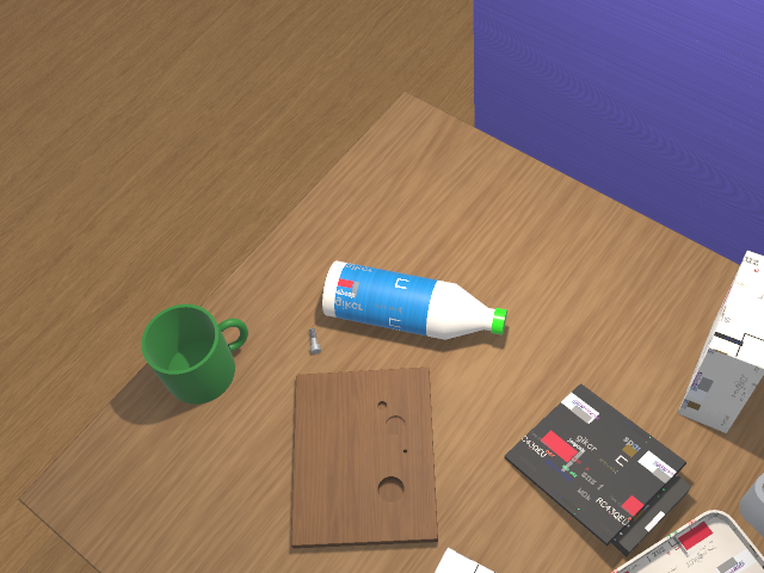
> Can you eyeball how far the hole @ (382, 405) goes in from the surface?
0.7 centimetres
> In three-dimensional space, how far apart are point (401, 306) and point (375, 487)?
20.8 centimetres
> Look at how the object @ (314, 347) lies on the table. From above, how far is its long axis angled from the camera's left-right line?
78 deg
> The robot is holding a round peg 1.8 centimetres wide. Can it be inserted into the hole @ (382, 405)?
no
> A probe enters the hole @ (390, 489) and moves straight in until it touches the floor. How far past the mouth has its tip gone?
1.1 centimetres
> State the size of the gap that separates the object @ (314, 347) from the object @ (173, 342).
7.4 centimetres
